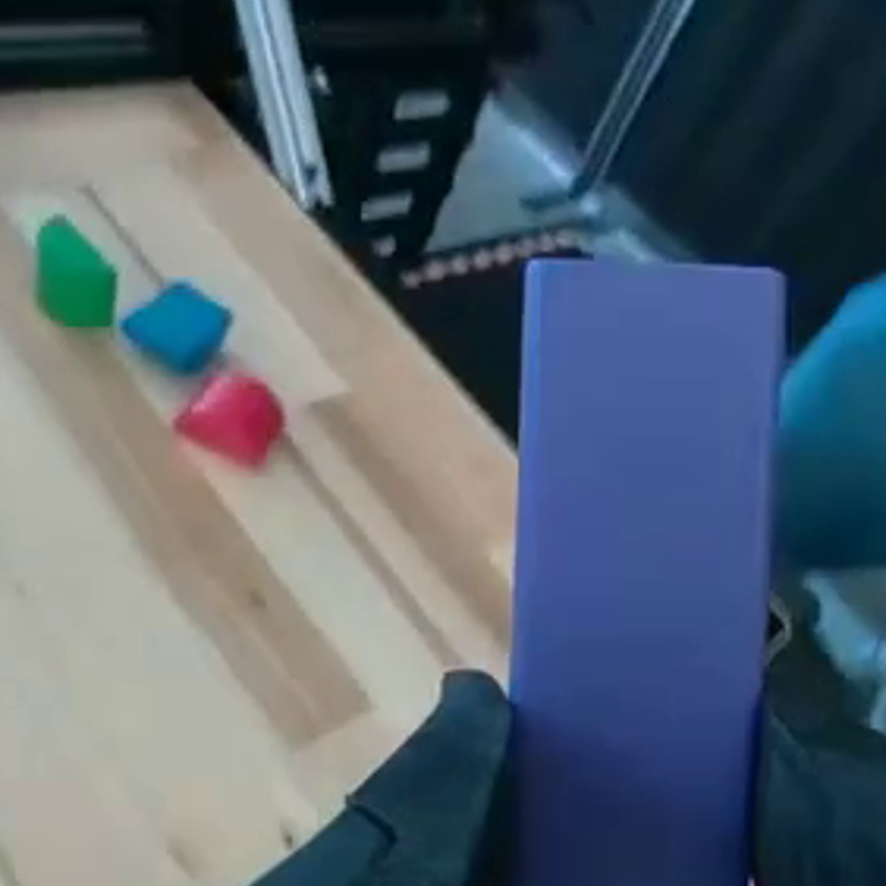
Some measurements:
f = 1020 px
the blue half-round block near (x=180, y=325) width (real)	36 mm.
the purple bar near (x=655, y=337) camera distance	97 mm.
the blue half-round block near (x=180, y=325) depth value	423 mm.
